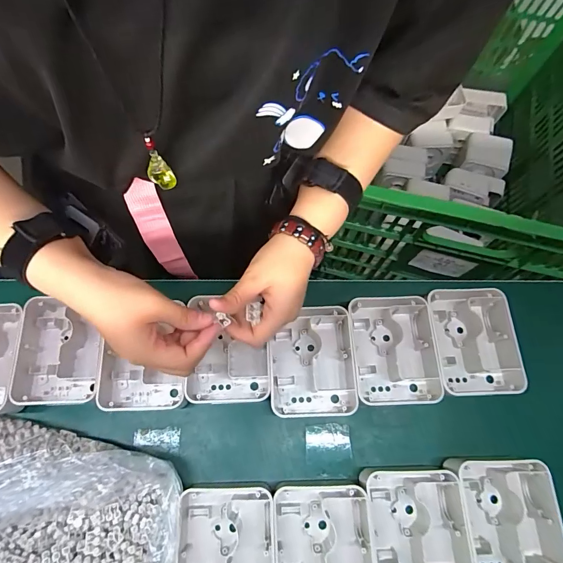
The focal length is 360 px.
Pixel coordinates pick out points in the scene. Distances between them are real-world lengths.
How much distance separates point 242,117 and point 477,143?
0.82m

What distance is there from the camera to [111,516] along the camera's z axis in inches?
13.51

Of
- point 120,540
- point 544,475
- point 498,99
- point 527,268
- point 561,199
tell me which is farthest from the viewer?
point 498,99

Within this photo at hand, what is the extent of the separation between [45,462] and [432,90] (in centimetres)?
49.5

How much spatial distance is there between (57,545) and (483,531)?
1.479ft

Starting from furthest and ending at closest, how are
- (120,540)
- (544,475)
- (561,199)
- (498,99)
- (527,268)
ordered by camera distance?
1. (498,99)
2. (561,199)
3. (527,268)
4. (544,475)
5. (120,540)

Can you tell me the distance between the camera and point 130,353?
25.3cm

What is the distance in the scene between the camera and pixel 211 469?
0.39 m

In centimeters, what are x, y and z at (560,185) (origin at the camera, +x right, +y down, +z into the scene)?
(52.4, -17.8, 71.0)

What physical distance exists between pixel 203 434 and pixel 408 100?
39.3 centimetres

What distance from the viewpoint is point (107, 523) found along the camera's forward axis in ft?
1.12

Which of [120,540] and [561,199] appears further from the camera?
[561,199]

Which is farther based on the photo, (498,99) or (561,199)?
(498,99)

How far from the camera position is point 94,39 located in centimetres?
17.5

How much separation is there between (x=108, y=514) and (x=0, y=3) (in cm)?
40.9

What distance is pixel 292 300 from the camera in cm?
30.0

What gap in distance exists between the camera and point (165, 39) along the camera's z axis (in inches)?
7.12

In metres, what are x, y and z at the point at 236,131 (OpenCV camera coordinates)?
(-0.029, -0.093, 0.229)

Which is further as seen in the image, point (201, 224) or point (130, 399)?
point (130, 399)

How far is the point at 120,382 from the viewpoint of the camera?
420 mm

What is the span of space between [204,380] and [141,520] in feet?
0.51

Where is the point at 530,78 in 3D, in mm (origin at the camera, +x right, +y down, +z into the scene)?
(580, -473, 893)

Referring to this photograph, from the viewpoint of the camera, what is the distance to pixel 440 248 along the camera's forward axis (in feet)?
1.76
